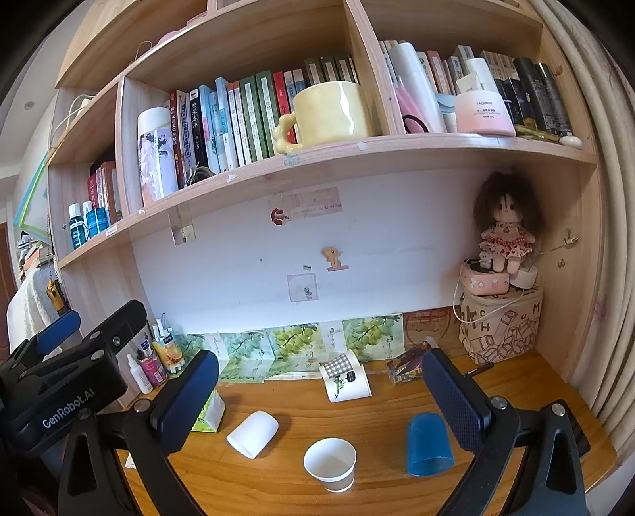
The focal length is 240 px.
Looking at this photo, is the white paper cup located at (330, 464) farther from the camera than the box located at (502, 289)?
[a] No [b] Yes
[a]
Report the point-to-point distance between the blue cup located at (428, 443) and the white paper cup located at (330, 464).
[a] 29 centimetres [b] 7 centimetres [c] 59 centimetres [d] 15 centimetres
[d]
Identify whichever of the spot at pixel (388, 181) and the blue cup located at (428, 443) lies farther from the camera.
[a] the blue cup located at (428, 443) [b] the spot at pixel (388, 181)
[b]
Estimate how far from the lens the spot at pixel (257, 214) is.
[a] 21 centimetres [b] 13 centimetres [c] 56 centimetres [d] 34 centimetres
[c]
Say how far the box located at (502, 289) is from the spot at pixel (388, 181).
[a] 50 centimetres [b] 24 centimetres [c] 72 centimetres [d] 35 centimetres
[d]
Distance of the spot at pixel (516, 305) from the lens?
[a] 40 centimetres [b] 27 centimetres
[a]
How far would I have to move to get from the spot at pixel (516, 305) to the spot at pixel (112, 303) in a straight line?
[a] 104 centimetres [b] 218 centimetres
[a]
